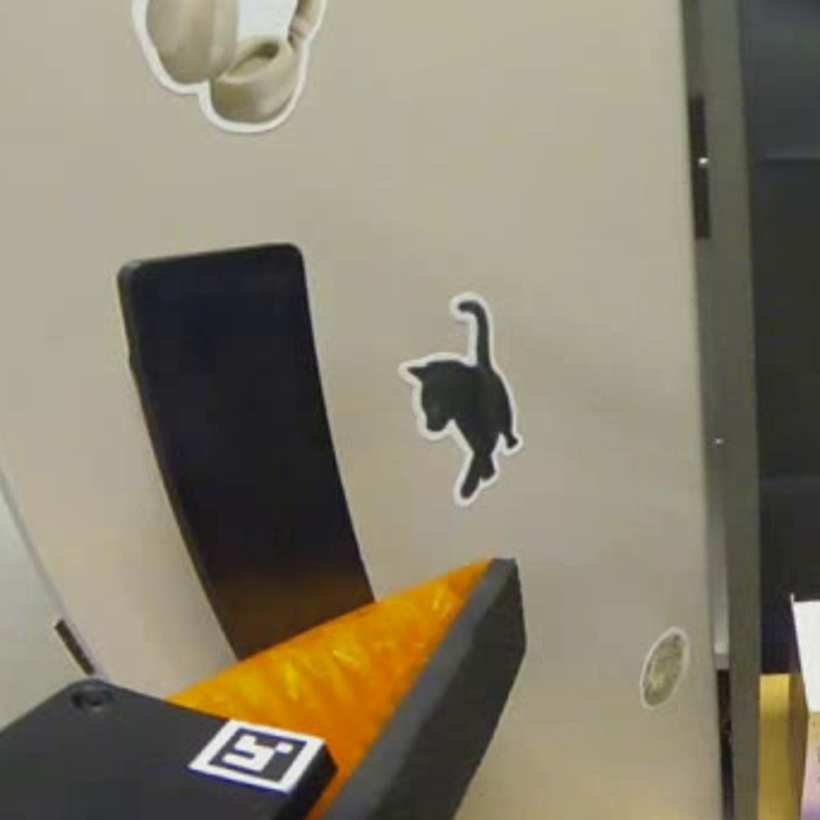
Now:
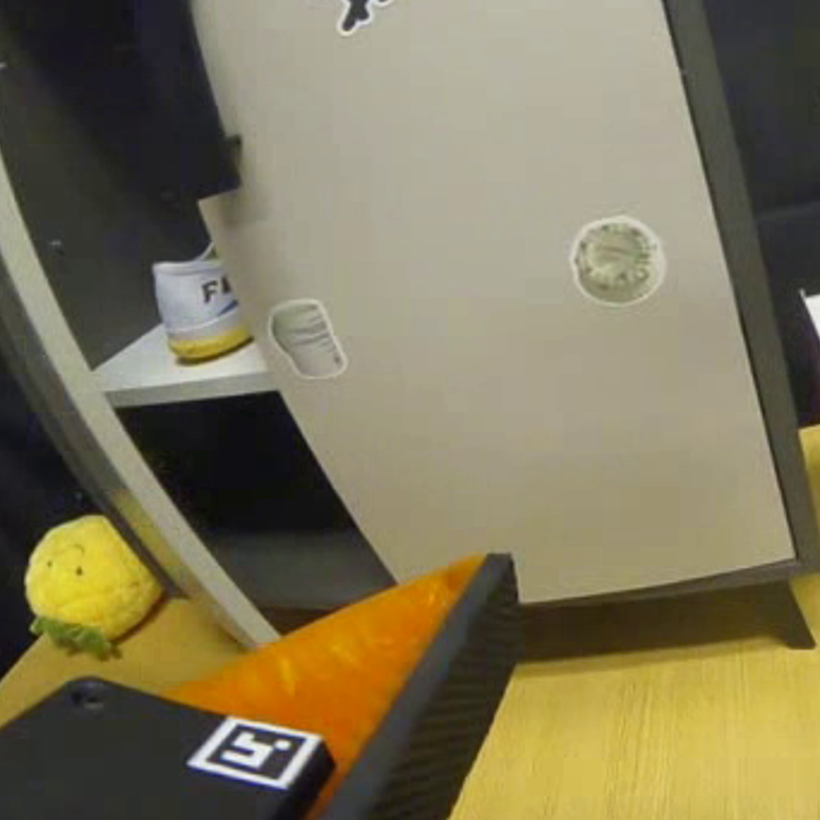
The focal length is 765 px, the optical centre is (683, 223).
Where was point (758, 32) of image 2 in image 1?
[805, 302]
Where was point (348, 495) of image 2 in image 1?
hidden
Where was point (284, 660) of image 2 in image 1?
on the gripper
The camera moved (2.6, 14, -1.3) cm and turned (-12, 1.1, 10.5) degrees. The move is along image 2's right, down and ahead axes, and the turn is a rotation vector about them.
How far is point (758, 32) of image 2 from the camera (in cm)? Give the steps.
Match in image 1: (805, 302)
Lens distortion: too large to triangulate
Depth ≈ 77.8 cm
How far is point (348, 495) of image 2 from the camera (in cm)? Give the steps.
Match in image 1: hidden, so can't triangulate
Depth ≈ 40.1 cm
